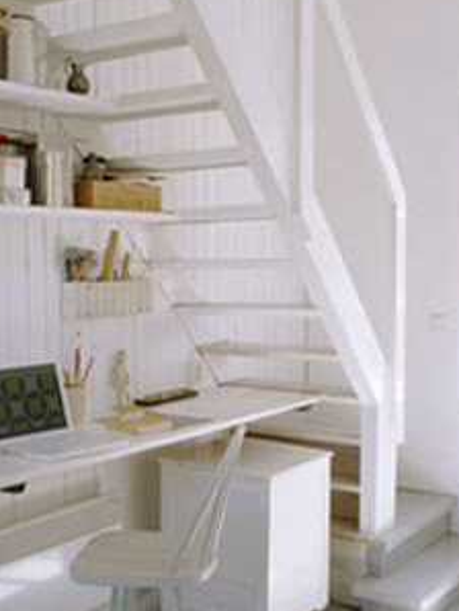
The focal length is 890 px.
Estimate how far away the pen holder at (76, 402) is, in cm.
293.0
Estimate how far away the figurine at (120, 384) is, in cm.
339.6
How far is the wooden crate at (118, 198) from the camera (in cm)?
296.1
